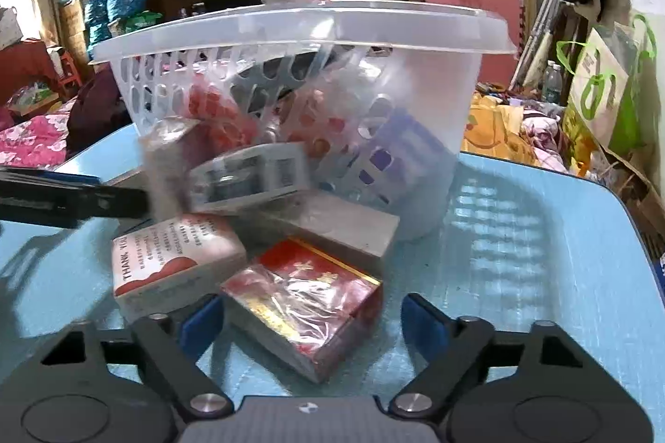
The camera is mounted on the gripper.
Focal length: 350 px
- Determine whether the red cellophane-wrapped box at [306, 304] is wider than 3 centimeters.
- yes
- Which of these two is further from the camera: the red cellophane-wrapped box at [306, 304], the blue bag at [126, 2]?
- the blue bag
